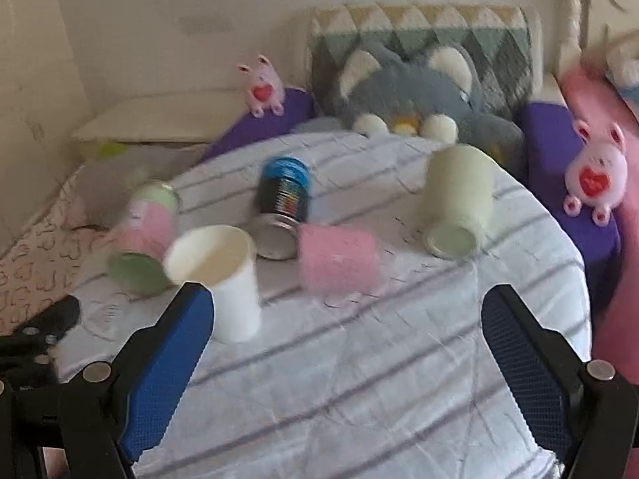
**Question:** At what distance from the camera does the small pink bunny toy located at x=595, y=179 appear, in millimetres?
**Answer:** 577 millimetres or so.

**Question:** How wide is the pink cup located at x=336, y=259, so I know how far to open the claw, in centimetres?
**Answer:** Just about 6.6 centimetres.

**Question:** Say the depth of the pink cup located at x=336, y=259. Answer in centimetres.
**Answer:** Maybe 33.4 centimetres.

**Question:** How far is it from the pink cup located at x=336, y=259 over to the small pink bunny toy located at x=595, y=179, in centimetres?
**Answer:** 48.9 centimetres

